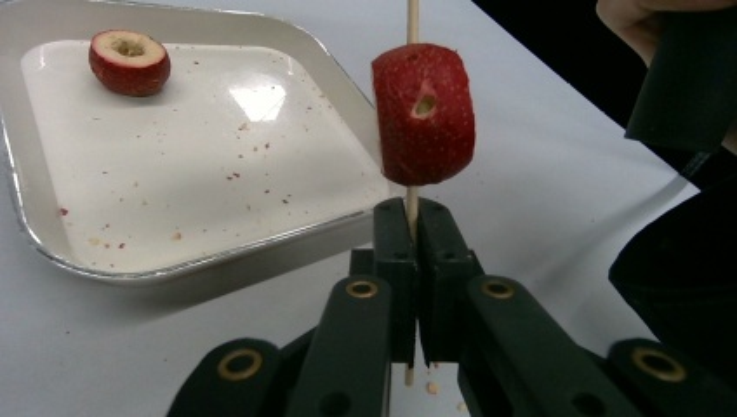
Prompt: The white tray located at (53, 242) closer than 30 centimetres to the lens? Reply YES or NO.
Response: YES

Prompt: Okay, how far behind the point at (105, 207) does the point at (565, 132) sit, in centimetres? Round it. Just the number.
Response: 20

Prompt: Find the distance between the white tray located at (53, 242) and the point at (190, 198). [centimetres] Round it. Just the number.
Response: 4

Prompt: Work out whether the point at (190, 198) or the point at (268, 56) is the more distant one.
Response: point at (268, 56)

